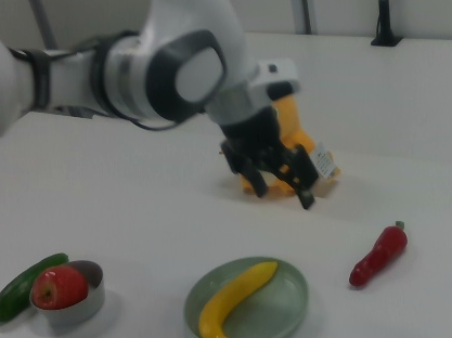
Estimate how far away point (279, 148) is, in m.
0.875
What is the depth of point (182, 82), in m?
0.713
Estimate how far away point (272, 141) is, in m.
0.862
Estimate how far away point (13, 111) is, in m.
0.580
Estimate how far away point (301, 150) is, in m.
0.860
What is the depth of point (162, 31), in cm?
71.9
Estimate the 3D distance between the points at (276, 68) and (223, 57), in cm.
8.6
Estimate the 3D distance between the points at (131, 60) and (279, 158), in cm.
24.4
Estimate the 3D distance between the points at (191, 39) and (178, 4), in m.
0.042
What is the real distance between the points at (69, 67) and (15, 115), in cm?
17.1
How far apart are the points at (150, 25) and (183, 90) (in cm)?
8.6
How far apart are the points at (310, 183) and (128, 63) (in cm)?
29.0
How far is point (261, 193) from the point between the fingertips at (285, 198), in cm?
4.3
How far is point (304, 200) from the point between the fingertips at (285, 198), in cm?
5.2
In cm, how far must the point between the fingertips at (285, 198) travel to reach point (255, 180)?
5.3
